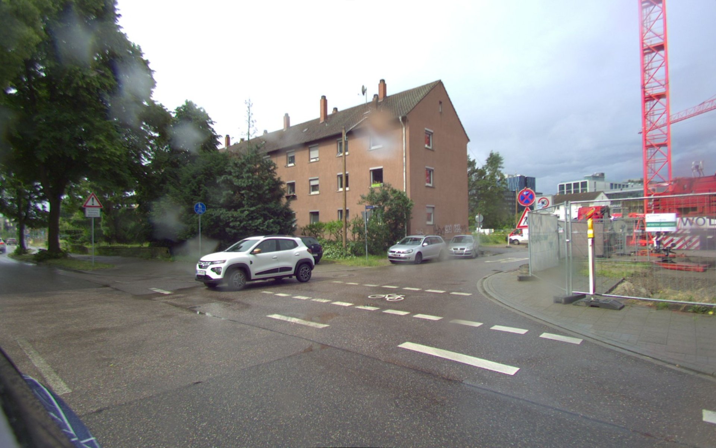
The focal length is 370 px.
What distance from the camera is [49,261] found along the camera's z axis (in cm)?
2120

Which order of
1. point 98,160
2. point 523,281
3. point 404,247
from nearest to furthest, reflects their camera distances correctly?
point 523,281 → point 404,247 → point 98,160

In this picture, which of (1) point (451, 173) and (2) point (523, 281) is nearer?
(2) point (523, 281)

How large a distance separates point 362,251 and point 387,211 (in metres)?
2.80

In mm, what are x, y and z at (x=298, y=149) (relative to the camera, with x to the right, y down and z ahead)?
(-4780, -6304, 33147)

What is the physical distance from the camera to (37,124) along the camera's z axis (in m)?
22.8

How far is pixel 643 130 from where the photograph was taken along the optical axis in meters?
35.1

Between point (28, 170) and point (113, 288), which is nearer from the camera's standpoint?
point (113, 288)

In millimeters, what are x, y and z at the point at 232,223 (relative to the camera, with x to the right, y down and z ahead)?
(-6731, 63, 20842)

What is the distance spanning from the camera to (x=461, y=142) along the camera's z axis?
31.6m

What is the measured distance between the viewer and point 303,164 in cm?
3271

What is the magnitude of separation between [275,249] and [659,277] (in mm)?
13070

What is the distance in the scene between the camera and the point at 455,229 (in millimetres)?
30334

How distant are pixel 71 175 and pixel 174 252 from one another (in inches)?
355

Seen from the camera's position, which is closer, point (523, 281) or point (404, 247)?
point (523, 281)

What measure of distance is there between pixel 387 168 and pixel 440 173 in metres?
4.69

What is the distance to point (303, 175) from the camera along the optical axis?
32693mm

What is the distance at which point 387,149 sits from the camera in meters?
26.6

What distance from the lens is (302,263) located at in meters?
11.9

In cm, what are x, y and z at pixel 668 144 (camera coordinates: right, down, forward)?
(2976, -717, 3507)

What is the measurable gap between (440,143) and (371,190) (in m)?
8.71

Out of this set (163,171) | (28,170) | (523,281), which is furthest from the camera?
(163,171)

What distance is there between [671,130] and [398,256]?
1262 inches
